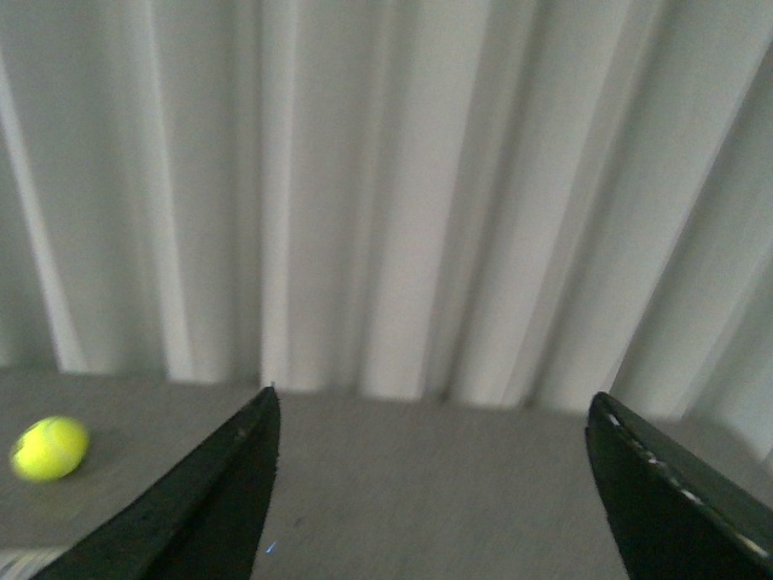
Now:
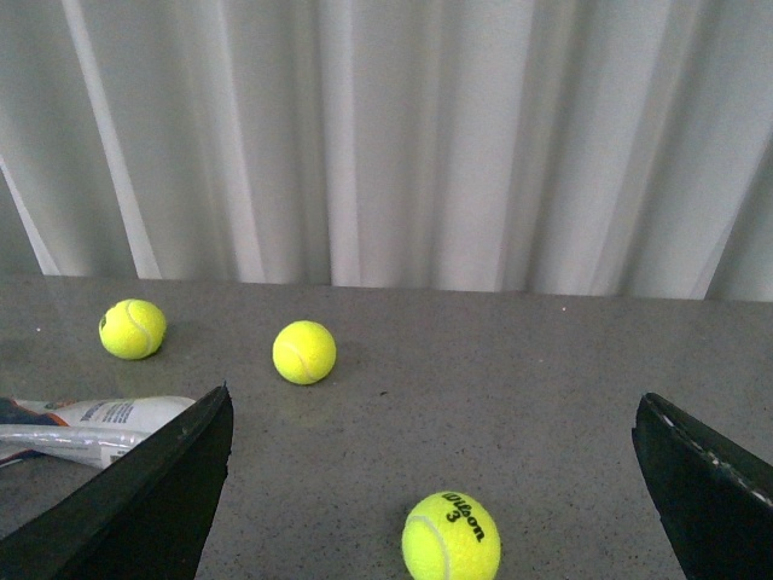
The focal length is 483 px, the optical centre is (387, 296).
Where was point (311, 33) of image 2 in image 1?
[255, 168]
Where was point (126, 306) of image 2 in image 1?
[46, 426]
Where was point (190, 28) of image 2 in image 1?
[137, 153]
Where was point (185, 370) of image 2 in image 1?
[104, 490]
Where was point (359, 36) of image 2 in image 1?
[300, 182]
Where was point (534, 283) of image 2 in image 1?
[452, 395]
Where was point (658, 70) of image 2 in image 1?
[563, 230]
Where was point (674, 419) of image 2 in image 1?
on the gripper
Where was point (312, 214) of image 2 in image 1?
[246, 321]
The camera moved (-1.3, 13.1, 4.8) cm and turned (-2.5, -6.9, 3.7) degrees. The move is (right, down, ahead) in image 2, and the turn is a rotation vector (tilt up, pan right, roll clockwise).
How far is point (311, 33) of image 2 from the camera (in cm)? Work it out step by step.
Match in image 1: (255, 168)
Lens distortion: small
With the camera's turn undone = (255, 168) rotated by (2.5, 6.9, -3.7) degrees = (306, 156)
Disparity in y = 156 − 33 = 123 px
Pixels from centre = 156 − 296 = -140 px
Depth = (focal length × move down − pixels from centre × move ahead) ÷ disparity = (483 × 13.1 − (-140) × 4.8) ÷ 123 = (6327.3 − (-672)) ÷ 123 = 6999.3 ÷ 123 = 56.9 cm
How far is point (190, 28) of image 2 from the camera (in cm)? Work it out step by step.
Match in image 1: (137, 153)
Lens distortion: small
With the camera's turn undone = (137, 153) rotated by (2.5, 6.9, -3.7) degrees = (195, 152)
Disparity in y = 152 − 28 = 124 px
Pixels from centre = 152 − 296 = -144 px
Depth = (focal length × move down − pixels from centre × move ahead) ÷ disparity = (483 × 13.1 − (-144) × 4.8) ÷ 124 = (6327.3 − (-691.2)) ÷ 124 = 7018.5 ÷ 124 = 56.6 cm
